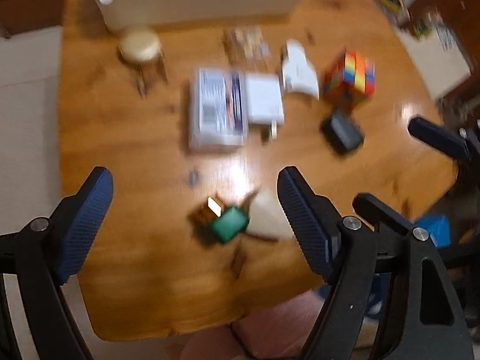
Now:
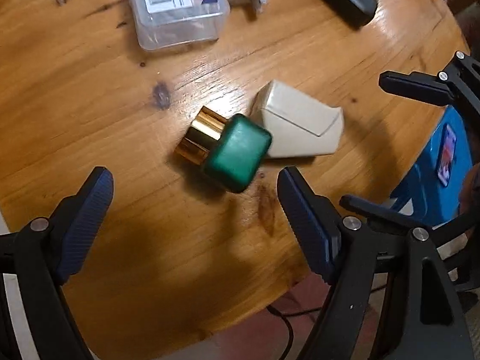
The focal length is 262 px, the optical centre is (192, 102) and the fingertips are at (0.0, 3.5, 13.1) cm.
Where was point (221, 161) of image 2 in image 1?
[217, 227]
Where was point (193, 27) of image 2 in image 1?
[224, 144]
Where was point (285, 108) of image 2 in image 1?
[266, 206]
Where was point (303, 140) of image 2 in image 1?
[271, 228]
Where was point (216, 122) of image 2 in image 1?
[220, 203]
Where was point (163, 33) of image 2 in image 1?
[205, 140]
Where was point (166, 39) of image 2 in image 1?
[206, 146]
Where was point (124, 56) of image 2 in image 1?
[177, 146]
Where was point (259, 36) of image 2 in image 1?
[265, 154]
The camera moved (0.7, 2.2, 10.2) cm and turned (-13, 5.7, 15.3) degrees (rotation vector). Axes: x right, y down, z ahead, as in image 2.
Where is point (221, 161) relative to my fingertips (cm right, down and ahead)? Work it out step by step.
Match in image 1: (217, 227)
Lens distortion: too large to triangulate
Depth ≈ 12.4 cm
Right of the camera = (x - centre x) · depth / focal length = (221 - 192) · 12.4 / 262 = 1.4 cm
Down from the camera = (y - centre y) · depth / focal length = (161 - 102) · 12.4 / 262 = 2.8 cm
Offset = (right, down, depth) - fingertips = (1.4, 2.8, 12.4) - (0.0, 3.5, 13.1) = (1.4, -0.7, -0.7) cm
Between the fingers? yes
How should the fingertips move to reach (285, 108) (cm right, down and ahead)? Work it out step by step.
Match in image 1: (266, 206)
Lens distortion: too large to triangulate
Depth ≈ 14.6 cm
Right of the camera ≈ 5.4 cm
Down from the camera ≈ 0.4 cm
Offset = (right, down, depth) - fingertips = (5.4, 0.4, 14.6) - (0.0, 3.5, 13.1) = (5.4, -3.1, 1.5) cm
Between the fingers? no
